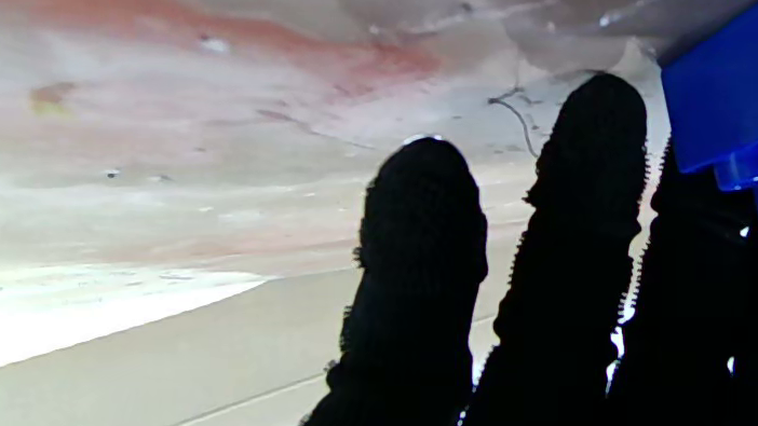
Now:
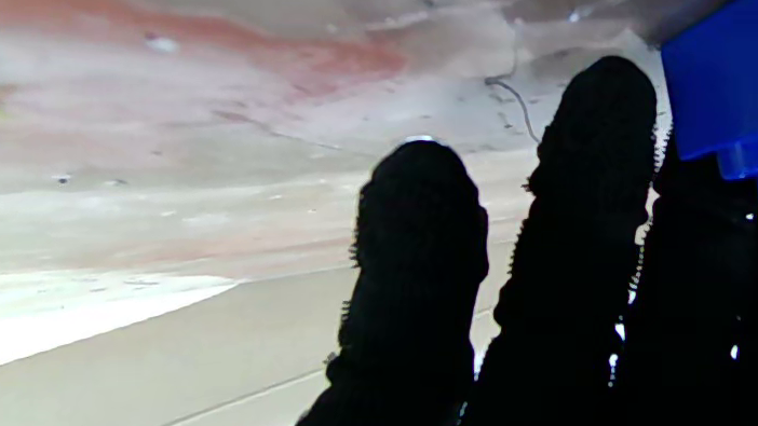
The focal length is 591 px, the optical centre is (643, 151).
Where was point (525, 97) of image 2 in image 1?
[553, 99]
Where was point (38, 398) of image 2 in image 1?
[75, 388]
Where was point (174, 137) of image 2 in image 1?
[218, 135]
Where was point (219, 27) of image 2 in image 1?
[269, 30]
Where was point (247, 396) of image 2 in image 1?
[274, 390]
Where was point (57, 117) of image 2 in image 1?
[112, 114]
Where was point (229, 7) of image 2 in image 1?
[279, 10]
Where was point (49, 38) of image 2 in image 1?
[111, 39]
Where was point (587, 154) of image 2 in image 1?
moved
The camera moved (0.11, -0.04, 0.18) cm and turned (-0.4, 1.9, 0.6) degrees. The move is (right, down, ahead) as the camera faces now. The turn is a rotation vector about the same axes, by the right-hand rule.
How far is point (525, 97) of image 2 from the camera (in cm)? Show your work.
In image 1: (553, 99)
Lens distortion: small
Without the rotation = (553, 99) rotated by (0.4, -1.9, -0.6) degrees = (532, 96)
Shift in x = 532 - 525 = 7 px, too small to triangulate
Depth by eye ≈ 11.0 cm
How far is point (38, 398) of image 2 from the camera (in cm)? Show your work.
In image 1: (75, 388)
Lens distortion: too large to triangulate
Depth by eye ≈ 30.1 cm
